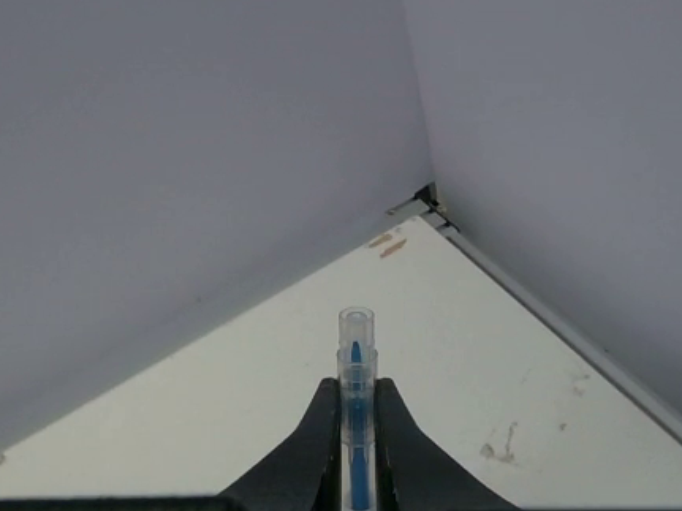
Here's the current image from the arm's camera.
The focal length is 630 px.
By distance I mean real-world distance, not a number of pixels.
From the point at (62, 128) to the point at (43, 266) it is 118 millimeters.
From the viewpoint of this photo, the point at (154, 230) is 548 millimeters away.
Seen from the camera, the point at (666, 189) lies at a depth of 369 millimeters.
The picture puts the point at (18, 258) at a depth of 502 millimeters.
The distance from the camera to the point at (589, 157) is 421 millimeters.
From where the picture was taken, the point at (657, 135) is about 357 millimeters away.
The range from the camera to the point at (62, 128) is 469 millimeters.
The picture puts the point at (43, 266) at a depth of 515 millimeters.
